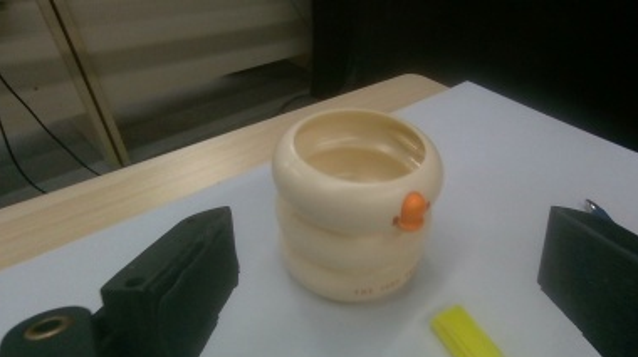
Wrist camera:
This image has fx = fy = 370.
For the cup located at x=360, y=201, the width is 9 cm.
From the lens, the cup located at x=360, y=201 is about 19 cm away.
